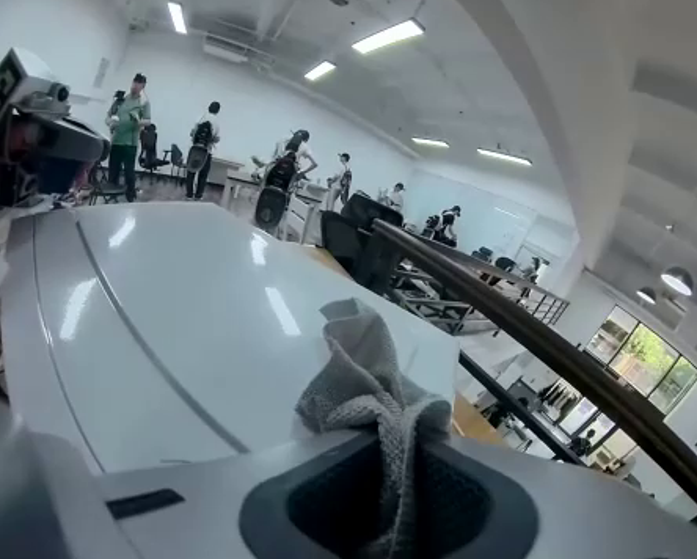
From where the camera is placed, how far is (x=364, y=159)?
5780 mm

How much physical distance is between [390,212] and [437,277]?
547 mm

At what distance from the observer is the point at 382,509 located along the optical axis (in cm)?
7.8

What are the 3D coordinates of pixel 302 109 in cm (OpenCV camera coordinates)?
(-113.6, -371.4, 485.2)

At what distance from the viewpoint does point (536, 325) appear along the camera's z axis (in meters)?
0.537

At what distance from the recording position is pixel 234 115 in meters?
4.434

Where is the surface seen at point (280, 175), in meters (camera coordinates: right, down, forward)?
(-0.760, -1.130, 2.573)

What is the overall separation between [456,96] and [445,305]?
14.909ft

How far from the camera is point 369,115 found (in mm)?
5264

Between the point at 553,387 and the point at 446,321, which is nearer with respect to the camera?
the point at 446,321

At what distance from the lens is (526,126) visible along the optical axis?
335.7 cm

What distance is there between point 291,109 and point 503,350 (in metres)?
6.120

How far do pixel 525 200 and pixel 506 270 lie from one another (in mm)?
3110

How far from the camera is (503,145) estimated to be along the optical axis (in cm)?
402.6

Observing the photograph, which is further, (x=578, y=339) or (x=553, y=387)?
(x=553, y=387)

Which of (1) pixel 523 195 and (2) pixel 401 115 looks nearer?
(1) pixel 523 195

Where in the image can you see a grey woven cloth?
[357,374]

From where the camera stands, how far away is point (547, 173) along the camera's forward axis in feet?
11.760
